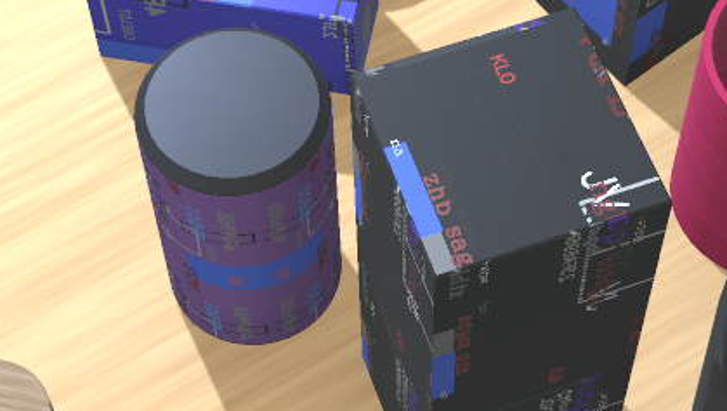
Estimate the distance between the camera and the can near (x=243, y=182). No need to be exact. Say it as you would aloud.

six hundred twenty millimetres

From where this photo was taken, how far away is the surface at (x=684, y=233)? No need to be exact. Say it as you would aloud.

seven hundred forty-four millimetres

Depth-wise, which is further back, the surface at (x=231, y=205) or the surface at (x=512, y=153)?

the surface at (x=231, y=205)

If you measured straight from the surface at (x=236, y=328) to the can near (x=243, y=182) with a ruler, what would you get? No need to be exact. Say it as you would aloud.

one hundred three millimetres

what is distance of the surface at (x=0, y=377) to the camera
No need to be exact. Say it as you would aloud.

six hundred forty-six millimetres

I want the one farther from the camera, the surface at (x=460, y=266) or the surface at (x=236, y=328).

the surface at (x=236, y=328)

